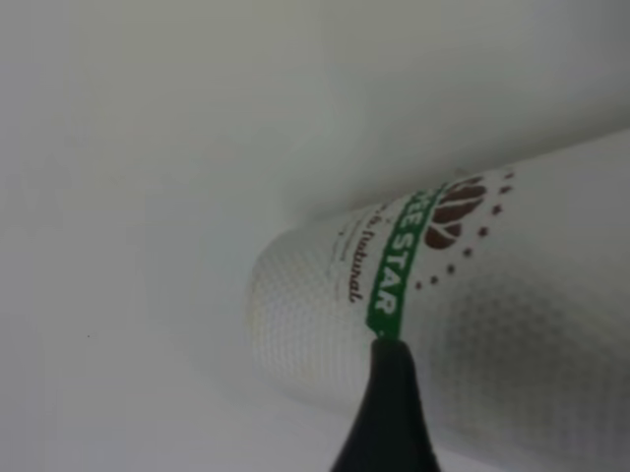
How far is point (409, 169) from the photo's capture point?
21.5 centimetres

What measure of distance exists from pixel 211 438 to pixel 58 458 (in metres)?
0.144

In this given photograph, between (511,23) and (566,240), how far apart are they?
94mm

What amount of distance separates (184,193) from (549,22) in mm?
163

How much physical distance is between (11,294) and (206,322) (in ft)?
0.492

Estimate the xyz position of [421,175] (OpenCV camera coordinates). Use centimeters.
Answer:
(3.5, -2.4, 21.3)

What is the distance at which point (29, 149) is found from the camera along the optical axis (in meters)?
0.319

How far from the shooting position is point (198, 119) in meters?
0.257

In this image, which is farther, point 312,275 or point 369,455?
point 312,275

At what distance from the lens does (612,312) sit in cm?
10.9

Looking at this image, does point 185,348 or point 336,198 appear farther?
point 185,348

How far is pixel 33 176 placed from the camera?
323mm

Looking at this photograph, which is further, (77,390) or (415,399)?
(77,390)

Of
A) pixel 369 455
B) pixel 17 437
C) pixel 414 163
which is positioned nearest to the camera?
pixel 369 455

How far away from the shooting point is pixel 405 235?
0.502 feet

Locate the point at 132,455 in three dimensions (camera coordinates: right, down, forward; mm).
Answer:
(-108, 122, 349)

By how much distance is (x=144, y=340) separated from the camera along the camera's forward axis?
1.029 ft

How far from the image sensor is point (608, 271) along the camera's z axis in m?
0.111

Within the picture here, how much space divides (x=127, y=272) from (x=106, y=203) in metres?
0.036

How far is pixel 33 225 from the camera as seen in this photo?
333 millimetres

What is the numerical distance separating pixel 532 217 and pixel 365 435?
64mm

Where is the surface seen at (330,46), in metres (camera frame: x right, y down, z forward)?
(0.003, -0.071, 0.218)

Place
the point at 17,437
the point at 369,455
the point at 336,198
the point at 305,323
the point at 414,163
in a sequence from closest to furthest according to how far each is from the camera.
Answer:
1. the point at 369,455
2. the point at 305,323
3. the point at 414,163
4. the point at 336,198
5. the point at 17,437
